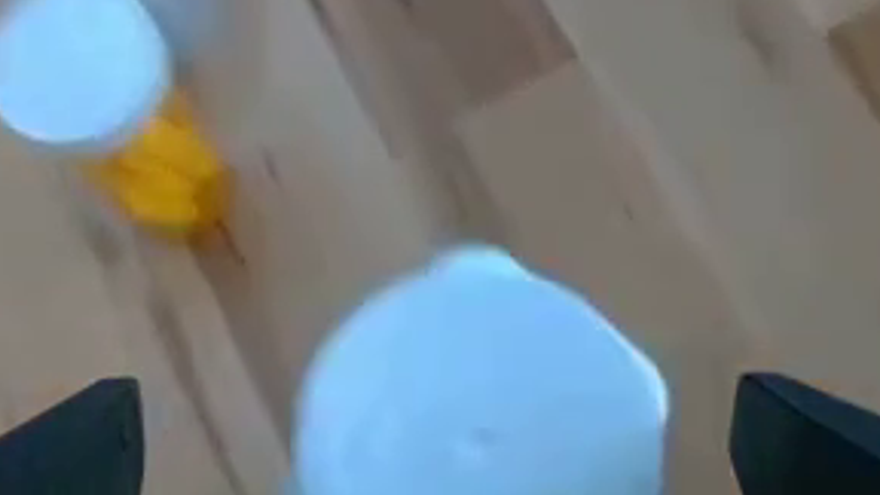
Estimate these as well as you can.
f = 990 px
Before I do anything, I need to know how wide the salmon-orange medicine bottle seen at [77, 87] is.
[a] 0.01 meters
[b] 0.02 meters
b

Tell me the distance from the viewpoint to the salmon-orange medicine bottle seen at [77, 87].
[a] 0.38 meters
[b] 0.62 meters
[c] 0.14 meters
[d] 0.23 meters
c

Length of the straight line joining the salmon-orange medicine bottle seen at [77, 87] and the white bottle seen at [484, 401]?
[a] 0.04 meters
[b] 0.08 meters
b

